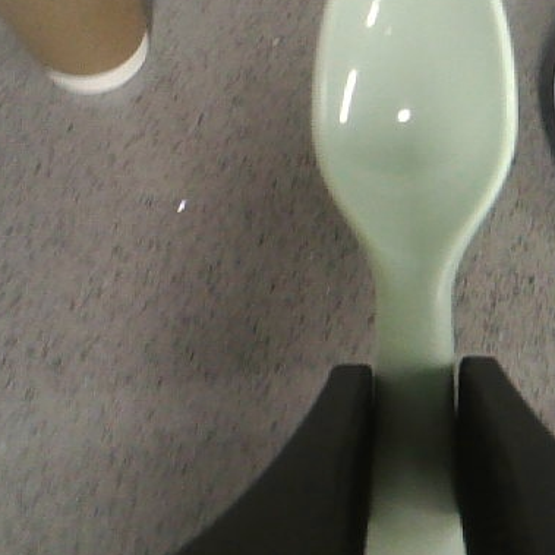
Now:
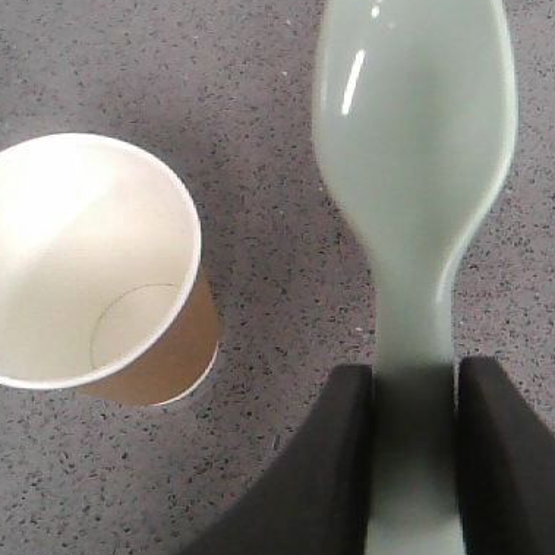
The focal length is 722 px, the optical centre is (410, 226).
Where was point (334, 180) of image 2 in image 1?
moved
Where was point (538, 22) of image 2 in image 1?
out of view
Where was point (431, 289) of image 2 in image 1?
moved
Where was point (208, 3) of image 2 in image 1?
out of view
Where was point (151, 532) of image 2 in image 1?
[93, 175]
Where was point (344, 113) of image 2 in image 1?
moved
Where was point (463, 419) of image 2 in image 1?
on the gripper
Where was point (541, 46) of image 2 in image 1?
out of view
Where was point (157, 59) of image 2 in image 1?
out of view
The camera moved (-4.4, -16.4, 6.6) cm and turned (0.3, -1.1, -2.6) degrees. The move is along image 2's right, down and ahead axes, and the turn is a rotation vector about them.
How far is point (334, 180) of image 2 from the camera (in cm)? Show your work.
Match in image 1: it moved, so can't triangulate
Estimated depth ≈ 15.3 cm
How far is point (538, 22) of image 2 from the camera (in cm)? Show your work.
Match in image 1: out of view, so can't triangulate
Estimated depth ≈ 44.8 cm
